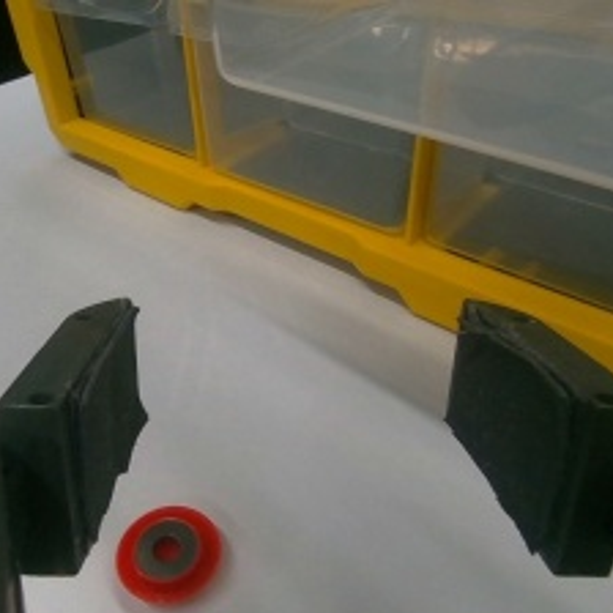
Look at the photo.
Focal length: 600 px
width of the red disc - 2.8 centimetres.
